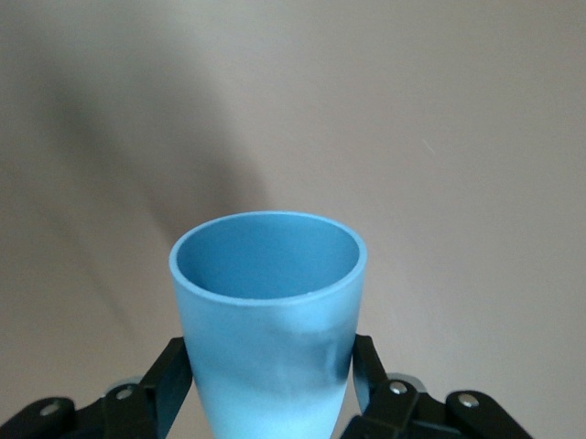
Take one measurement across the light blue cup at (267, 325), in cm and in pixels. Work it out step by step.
Physical size ≈ 6.7 cm
Opposite edges: (182, 325), (356, 325)
Apparent size = 356 − 182 = 174 px
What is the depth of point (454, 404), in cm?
10.1
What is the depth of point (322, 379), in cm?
13.6
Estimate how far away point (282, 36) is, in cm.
29.9
